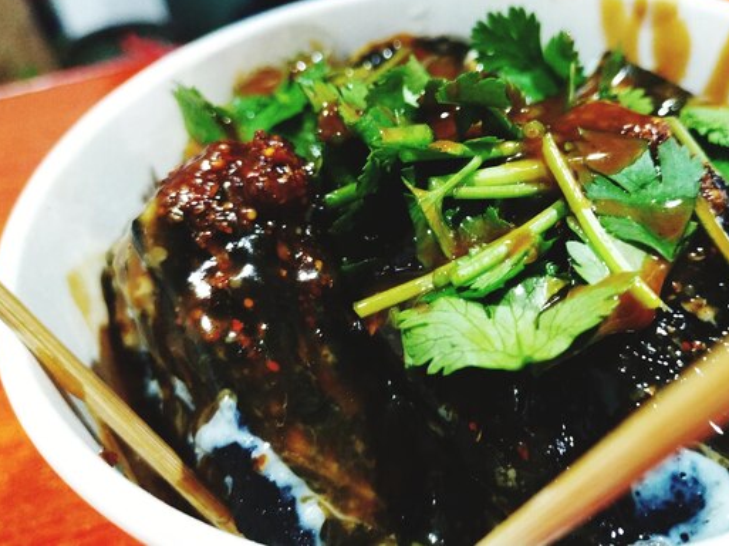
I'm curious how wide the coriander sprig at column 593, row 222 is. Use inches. 0.1 inches.
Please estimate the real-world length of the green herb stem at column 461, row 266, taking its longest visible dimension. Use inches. 1.3 inches.
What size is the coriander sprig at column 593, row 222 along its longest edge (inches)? 1.1 inches.
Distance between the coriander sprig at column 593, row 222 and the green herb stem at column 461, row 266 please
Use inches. 0.8 inches.
